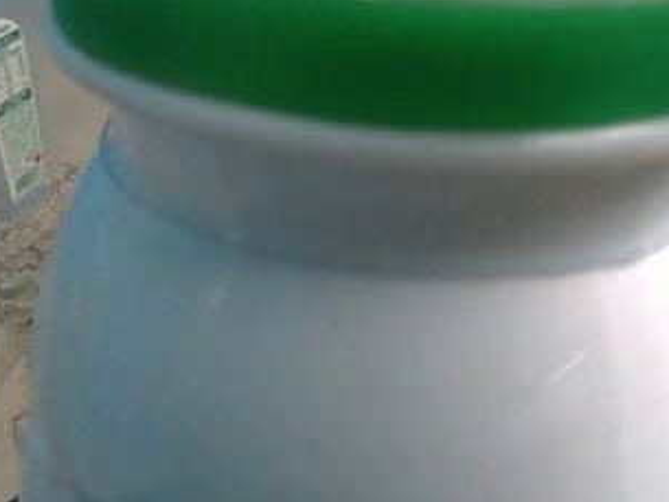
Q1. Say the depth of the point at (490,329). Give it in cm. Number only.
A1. 5.5

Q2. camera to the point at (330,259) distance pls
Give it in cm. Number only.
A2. 5.8

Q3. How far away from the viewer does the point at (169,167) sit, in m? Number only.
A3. 0.061

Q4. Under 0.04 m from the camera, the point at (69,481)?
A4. No.

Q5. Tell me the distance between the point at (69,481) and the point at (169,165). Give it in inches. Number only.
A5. 1.0

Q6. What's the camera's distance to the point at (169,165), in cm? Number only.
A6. 6.1

